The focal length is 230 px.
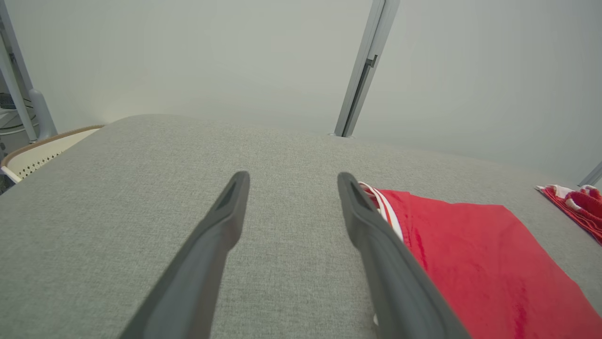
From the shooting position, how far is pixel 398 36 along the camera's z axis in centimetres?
63.9

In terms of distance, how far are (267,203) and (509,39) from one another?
0.84 metres

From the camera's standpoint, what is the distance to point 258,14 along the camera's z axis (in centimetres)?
60.8

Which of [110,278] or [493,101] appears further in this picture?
[493,101]

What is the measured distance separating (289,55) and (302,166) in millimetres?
448

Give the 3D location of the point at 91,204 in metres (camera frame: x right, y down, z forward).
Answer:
(-0.221, 0.046, 0.235)

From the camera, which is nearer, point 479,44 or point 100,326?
point 100,326

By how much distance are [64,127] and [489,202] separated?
1.25 metres

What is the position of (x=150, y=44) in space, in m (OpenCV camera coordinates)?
(-0.427, -0.336, 0.645)

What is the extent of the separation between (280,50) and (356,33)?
0.714 feet

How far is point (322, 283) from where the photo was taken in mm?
206

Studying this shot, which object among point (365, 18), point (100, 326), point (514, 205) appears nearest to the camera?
point (100, 326)

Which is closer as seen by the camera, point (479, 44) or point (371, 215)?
point (371, 215)

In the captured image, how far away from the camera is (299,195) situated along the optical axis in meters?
0.29

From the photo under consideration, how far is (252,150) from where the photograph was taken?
14.43 inches

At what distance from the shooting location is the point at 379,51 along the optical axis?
66.2cm

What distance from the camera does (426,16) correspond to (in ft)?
2.00

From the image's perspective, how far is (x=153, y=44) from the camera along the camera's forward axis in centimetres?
64.6

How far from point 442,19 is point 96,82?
41.24 inches

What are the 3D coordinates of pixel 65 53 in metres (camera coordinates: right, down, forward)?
(-0.706, -0.324, 0.656)

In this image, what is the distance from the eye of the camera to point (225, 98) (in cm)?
73.3

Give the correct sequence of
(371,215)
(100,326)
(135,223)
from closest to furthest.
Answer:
1. (371,215)
2. (100,326)
3. (135,223)

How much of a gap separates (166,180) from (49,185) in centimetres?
13.2
